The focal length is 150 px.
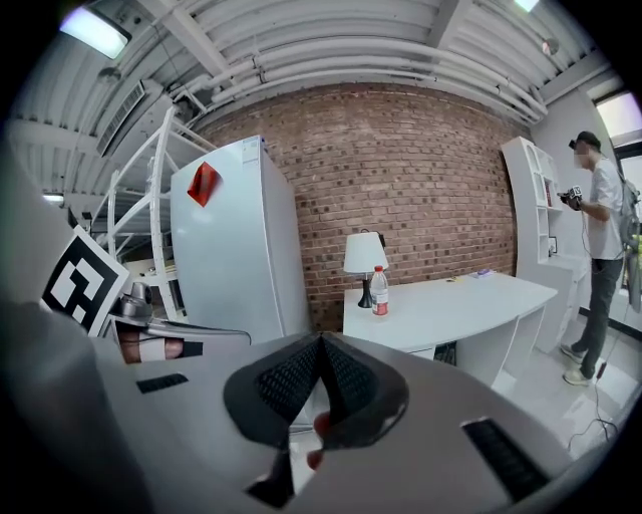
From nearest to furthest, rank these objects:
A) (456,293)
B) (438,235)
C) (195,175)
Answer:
(195,175)
(456,293)
(438,235)

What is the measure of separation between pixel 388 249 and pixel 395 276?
0.207m

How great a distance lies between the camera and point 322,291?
1102 mm

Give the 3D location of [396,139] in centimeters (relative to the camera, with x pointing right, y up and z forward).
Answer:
(56.4, 90.0, 91.3)

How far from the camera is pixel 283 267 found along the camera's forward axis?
0.636 m

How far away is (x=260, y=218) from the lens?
0.479 meters

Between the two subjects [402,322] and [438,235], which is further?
[438,235]

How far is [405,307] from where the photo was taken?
2.076 feet

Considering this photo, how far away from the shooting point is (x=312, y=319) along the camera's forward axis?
113.7 centimetres

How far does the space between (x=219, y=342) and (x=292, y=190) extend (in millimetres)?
980

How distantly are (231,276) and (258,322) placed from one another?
200 mm

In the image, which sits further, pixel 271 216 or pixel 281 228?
pixel 281 228

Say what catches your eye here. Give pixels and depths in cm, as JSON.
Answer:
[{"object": "desk", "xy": [450, 301], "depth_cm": 58.3}]

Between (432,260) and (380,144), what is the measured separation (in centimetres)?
95.5

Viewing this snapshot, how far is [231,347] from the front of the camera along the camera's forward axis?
12.3cm

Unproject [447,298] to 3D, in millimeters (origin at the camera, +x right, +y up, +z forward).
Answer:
(628, -208, 619)

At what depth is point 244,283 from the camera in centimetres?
50.7

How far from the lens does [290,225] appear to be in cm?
81.7
